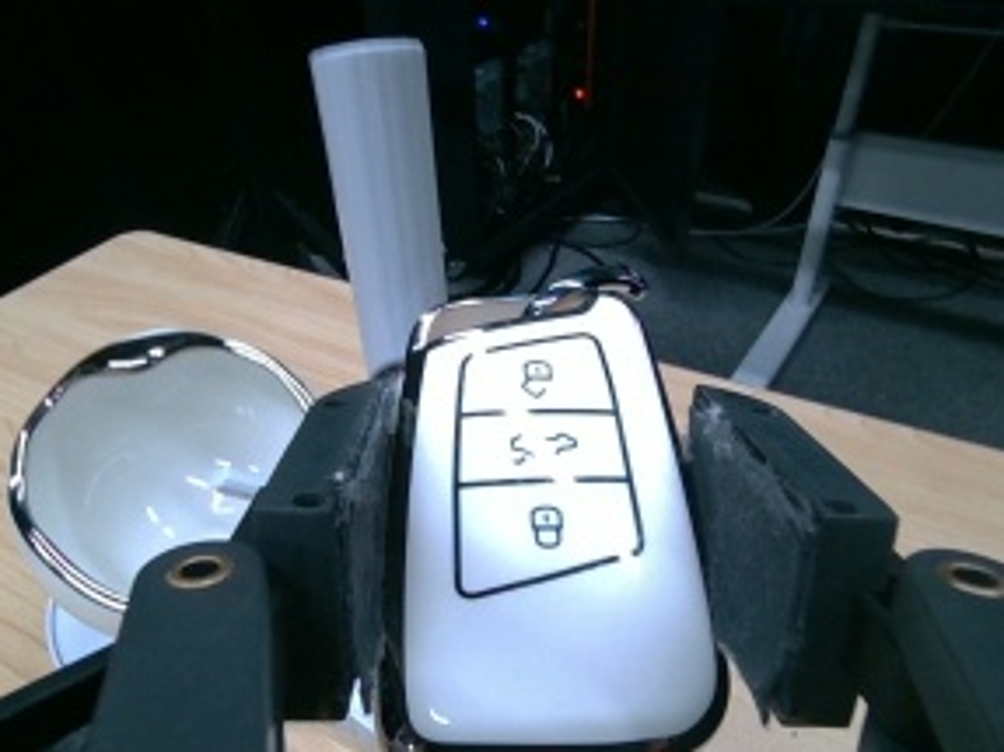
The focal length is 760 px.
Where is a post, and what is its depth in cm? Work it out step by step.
Location: (379, 173)
Opposite edges: (337, 209), (433, 193)
Span in pixels = √((433 - 337)² + (209 - 193)²) = 97 px
True span ≈ 1.9 cm
Distance from the camera = focal length × true span / span in pixels = 760 × 1.9 / 97 = 14.9 cm
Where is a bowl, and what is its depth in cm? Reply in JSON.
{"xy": [148, 456], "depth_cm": 35.0}
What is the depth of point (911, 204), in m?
1.46
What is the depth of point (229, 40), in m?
1.38
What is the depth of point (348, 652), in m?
0.08
